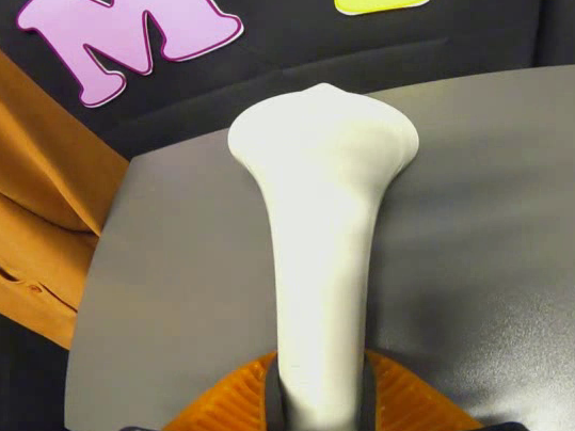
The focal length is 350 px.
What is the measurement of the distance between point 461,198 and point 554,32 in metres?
0.64

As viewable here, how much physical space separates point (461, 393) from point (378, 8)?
59.4 centimetres

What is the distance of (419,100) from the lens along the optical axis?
229 mm

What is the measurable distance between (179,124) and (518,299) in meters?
0.69

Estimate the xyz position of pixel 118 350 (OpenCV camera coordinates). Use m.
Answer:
(-0.121, 0.108, 0.208)

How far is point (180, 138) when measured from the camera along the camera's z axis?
706 millimetres

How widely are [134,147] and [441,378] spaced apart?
0.76 m

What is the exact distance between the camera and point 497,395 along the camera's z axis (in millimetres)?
116

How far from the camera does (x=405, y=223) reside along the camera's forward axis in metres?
0.18

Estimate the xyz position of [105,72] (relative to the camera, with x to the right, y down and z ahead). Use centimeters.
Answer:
(-35.5, -30.4, 54.5)

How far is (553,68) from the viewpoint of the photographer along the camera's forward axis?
7.84 inches

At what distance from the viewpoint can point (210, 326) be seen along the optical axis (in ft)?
0.64

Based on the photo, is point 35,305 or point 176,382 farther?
point 35,305

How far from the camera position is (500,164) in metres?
0.18

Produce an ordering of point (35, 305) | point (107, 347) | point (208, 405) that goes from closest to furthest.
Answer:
point (208, 405) < point (107, 347) < point (35, 305)

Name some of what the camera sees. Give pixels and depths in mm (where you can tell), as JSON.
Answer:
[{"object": "white garment steamer", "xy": [322, 234]}, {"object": "grey table", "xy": [573, 234], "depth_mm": 139}]

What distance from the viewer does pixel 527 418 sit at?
0.336ft

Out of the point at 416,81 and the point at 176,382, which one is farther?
the point at 416,81
